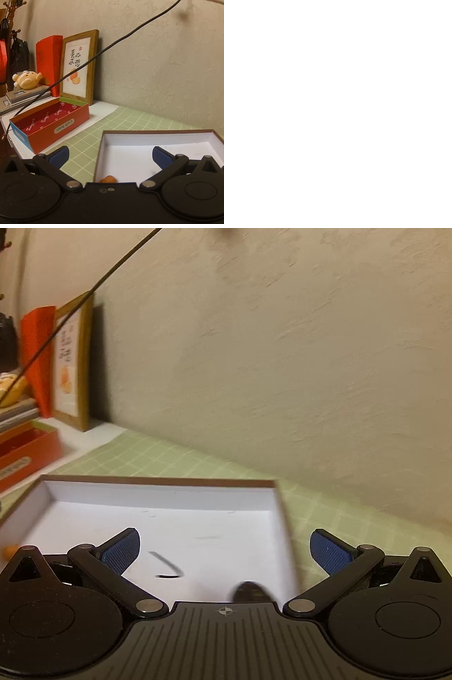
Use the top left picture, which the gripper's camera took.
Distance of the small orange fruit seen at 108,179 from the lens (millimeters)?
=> about 208 mm
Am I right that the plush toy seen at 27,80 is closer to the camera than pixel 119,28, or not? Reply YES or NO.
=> NO
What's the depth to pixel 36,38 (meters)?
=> about 0.840 m
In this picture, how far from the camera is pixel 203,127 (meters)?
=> about 0.392 m
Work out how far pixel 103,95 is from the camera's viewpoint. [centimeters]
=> about 61.8 cm
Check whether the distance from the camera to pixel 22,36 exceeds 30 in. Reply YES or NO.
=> YES
